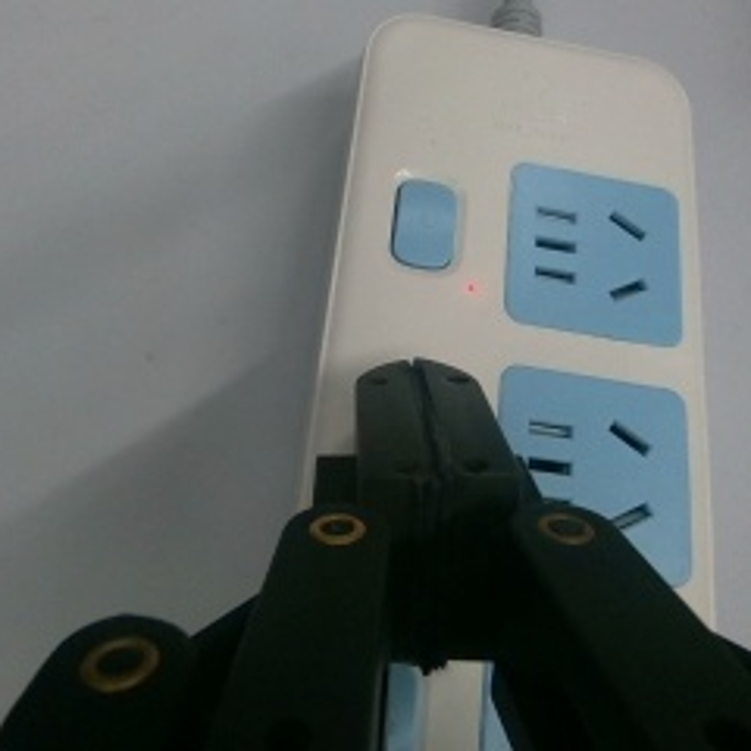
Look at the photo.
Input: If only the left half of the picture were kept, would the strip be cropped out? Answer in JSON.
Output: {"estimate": "yes"}
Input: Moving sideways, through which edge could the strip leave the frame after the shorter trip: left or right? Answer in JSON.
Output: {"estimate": "right"}
